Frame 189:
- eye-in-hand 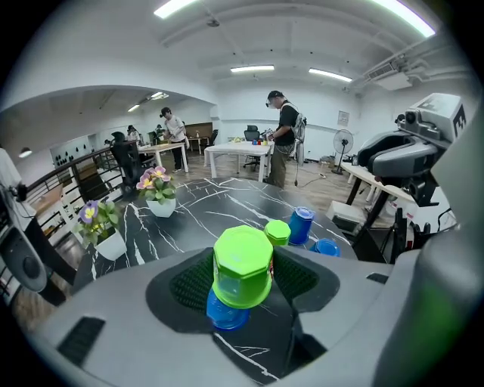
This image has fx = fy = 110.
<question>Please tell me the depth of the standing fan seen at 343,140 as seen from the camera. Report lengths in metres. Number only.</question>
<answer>3.08</answer>
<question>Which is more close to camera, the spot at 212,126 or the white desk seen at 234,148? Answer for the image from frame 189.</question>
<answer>white desk seen at 234,148</answer>
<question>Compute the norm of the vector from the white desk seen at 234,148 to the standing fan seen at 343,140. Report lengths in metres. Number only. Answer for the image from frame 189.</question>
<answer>4.18</answer>
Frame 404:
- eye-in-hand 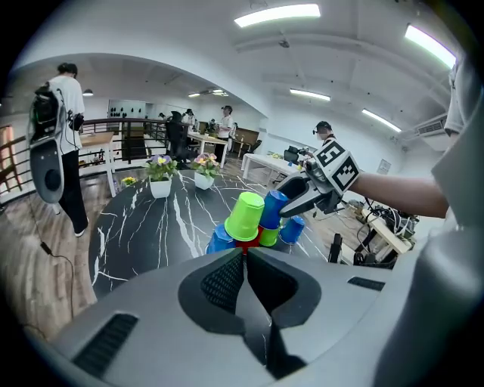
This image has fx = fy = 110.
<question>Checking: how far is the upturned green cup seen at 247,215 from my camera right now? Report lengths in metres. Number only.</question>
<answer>0.20</answer>
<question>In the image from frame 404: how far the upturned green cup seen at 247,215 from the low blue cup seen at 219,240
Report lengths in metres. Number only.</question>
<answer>0.07</answer>
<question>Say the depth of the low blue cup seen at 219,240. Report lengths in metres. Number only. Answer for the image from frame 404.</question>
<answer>0.21</answer>
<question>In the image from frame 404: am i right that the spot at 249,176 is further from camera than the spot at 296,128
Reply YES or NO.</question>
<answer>NO</answer>
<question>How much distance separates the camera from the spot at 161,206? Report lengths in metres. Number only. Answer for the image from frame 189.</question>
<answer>0.29</answer>
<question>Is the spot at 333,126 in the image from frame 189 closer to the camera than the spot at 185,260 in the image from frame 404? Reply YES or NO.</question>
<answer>NO</answer>
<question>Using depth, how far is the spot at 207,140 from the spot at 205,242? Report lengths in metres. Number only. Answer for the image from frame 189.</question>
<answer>5.01</answer>
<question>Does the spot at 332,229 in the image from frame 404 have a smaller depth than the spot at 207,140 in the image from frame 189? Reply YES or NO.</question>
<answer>YES</answer>
